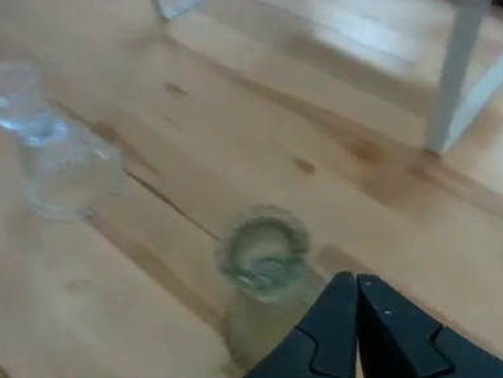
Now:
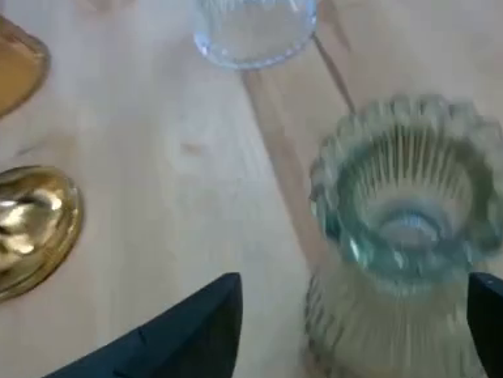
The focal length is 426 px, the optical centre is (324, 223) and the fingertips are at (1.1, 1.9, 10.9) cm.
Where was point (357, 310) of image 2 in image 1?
[248, 320]
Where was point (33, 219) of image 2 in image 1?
out of view
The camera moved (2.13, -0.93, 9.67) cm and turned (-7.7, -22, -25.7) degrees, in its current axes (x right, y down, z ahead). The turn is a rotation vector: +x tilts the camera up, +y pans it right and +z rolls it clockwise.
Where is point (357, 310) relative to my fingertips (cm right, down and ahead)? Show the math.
In image 1: (248, 320)
Lens distortion: small
Corrected for the turn = (248, 320) rotated by (7.7, 22, 25.7) degrees = (387, 257)
Parallax in y = 257 - 310 = -53 px
Pixels from centre = 257 - 223 = 34 px
Depth = (focal length · move down - pixels from centre · move ahead) / parallax = (426 · (-0.93) - 34 · 9.67) / (-53) = (-396.18 - 328.78) / (-53) = -724.96 / (-53) = 13.7 cm
Right of the camera = (x - centre x) · depth / focal length = (357 - 324) · 13.7 / 426 = 1.1 cm
Down from the camera = (y - centre y) · depth / focal length = (310 - 223) · 13.7 / 426 = 2.8 cm
Offset = (right, down, depth) - fingertips = (1.1, 2.8, 13.7) - (1.1, 1.9, 10.9) = (0.0, 0.9, 2.8) cm
Would the fingertips close on that exact spot? no
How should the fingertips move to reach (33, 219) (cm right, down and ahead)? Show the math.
In image 1: out of view, so can't triangulate
Depth ≈ 18.2 cm
Right of the camera ≈ -12.6 cm
Down from the camera ≈ -0.2 cm
Offset = (right, down, depth) - fingertips = (-12.6, -0.2, 18.2) - (1.1, 1.9, 10.9) = (-13.7, -2.1, 7.3) cm
Would the fingertips close on that exact spot? no
